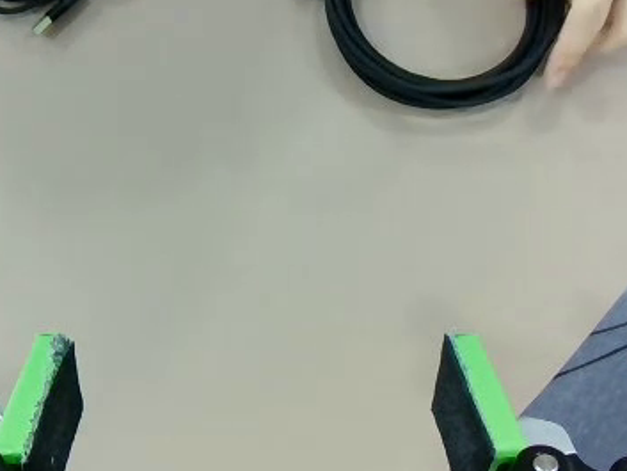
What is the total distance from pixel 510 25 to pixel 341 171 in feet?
0.463

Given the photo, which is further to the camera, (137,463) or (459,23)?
(459,23)

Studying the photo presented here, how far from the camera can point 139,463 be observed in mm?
345

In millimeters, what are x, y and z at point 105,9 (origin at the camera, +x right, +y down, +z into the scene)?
(-130, -143, 373)

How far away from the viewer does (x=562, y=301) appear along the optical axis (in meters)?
0.354

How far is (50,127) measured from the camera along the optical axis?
1.200 ft

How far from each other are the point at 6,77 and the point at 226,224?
0.575 ft

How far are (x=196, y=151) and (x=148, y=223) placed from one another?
5.0 centimetres

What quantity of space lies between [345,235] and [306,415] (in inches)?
4.03

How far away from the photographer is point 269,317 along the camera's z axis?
0.354 meters

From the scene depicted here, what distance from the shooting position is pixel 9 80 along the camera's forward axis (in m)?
0.369

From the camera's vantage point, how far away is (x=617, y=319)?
4.053 ft

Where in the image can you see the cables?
(444, 93)

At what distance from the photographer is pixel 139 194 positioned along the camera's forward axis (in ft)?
1.185

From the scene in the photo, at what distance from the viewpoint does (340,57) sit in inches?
14.50

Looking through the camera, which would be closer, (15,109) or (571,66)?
(571,66)

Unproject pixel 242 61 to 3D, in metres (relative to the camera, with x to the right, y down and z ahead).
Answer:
(-0.041, -0.103, 0.369)

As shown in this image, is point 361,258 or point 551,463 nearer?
point 551,463
